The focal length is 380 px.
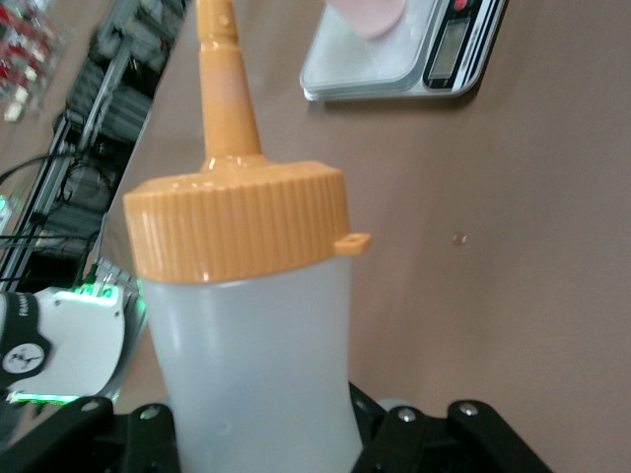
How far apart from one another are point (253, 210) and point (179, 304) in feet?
0.089

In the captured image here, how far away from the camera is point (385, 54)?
36.5 cm

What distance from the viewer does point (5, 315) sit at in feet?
1.495

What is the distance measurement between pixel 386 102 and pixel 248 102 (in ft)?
1.086

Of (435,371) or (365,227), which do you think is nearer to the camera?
(435,371)

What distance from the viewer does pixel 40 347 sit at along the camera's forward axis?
47.1cm

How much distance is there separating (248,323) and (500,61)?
349 millimetres

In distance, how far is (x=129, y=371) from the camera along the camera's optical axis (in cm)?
53.2

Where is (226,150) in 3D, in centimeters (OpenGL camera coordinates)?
(-2.1, 2.0, -8.8)

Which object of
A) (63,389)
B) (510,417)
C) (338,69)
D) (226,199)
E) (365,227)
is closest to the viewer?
(226,199)

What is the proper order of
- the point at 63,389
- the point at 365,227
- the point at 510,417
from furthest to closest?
the point at 63,389
the point at 365,227
the point at 510,417

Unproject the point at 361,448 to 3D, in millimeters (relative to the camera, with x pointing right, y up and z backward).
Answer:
(10, -51, -91)

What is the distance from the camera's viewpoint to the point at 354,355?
1.089 ft

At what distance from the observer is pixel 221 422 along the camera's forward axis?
0.092m

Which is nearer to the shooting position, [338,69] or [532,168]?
[532,168]

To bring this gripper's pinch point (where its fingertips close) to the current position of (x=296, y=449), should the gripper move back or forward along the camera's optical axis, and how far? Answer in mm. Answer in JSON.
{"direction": "back", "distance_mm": 71}

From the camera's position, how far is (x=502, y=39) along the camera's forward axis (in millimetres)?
335

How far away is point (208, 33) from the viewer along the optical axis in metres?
0.090

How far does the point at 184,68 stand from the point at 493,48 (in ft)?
1.864

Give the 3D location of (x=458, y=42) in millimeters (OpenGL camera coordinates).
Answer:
(126, 174, -337)

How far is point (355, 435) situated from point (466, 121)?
300 mm

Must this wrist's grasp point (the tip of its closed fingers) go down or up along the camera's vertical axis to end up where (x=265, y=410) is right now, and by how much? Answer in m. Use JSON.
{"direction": "up", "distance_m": 0.019}

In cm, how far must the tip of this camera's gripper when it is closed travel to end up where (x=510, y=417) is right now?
17.4

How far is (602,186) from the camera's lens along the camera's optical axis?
0.846ft

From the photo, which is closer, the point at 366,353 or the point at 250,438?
the point at 250,438

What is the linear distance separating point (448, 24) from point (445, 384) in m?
0.315

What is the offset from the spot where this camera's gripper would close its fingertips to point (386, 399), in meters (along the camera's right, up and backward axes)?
(0.066, -0.069, -0.138)
